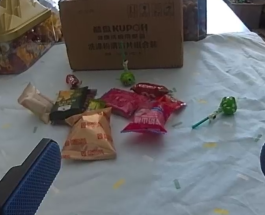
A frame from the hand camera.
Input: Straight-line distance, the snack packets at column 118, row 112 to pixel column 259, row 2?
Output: ~183.2 centimeters.
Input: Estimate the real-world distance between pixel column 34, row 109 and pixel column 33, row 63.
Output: ~24.2 centimeters.
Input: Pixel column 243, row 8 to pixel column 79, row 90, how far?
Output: ~166.5 centimeters.
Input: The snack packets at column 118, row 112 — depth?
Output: ~35.7 centimeters.
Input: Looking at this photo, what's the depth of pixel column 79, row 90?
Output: ~39.9 centimeters.
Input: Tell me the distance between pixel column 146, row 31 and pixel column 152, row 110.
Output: ~17.8 centimeters.
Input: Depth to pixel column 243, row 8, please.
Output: ~158.6 centimeters.
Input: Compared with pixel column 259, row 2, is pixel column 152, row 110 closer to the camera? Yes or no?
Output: Yes.
